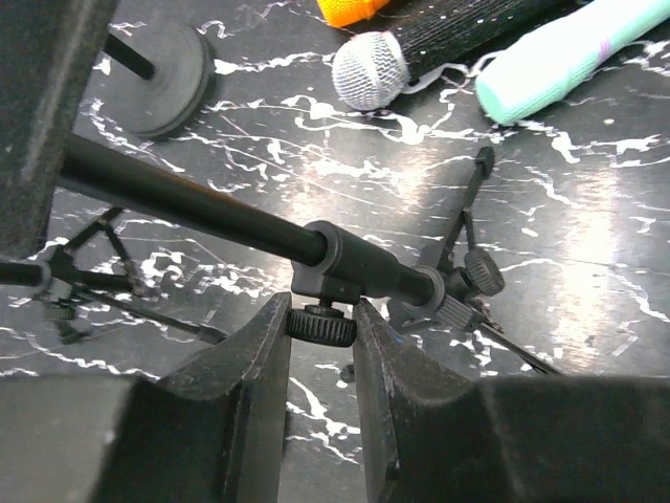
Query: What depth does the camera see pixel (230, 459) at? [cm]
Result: 6.0
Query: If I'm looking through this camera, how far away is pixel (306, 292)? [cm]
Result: 12.3
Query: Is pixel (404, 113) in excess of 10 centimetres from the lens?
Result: yes
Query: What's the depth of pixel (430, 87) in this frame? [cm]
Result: 30.3
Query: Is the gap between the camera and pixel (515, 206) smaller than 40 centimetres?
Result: yes
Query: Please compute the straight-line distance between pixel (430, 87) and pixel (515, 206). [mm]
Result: 109
